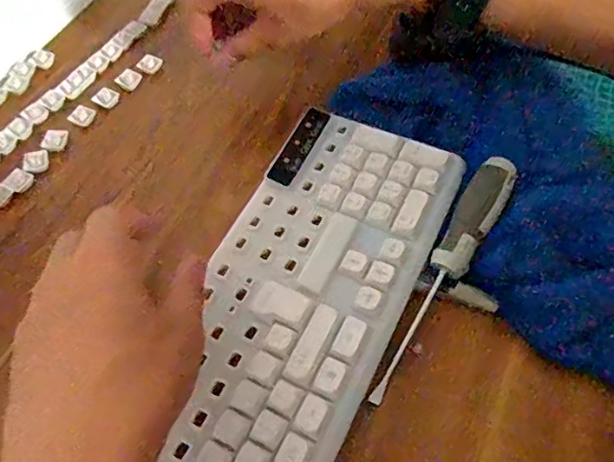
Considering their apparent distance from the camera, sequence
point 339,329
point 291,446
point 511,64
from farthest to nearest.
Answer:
point 511,64 → point 339,329 → point 291,446

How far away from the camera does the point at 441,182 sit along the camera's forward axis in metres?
0.35

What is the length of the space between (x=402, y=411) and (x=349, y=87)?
0.23 m

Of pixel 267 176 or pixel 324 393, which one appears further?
pixel 267 176

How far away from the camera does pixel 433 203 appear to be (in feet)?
1.14

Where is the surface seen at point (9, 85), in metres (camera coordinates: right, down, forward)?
(-0.266, -0.129, 0.457)

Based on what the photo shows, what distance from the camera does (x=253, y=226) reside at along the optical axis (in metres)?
0.36

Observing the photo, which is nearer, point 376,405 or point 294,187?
point 376,405

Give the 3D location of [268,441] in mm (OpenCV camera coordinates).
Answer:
(-21, 117, 285)

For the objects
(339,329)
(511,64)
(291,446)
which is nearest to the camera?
(291,446)

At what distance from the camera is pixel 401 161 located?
1.193 ft

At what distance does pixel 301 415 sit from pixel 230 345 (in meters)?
0.06

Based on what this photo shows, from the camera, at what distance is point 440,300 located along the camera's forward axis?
334mm

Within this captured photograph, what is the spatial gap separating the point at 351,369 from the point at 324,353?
1.8 cm

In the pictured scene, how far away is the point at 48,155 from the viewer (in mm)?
413

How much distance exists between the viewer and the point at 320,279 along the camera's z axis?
1.074 ft

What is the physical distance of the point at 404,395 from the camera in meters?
0.31

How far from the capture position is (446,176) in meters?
0.36

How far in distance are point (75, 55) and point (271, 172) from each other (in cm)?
24.4

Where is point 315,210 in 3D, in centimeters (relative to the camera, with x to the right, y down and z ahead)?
(0.6, -1.4, 35.6)

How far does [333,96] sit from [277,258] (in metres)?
0.14

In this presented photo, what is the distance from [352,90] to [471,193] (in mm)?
120

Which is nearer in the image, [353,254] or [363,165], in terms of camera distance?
[353,254]
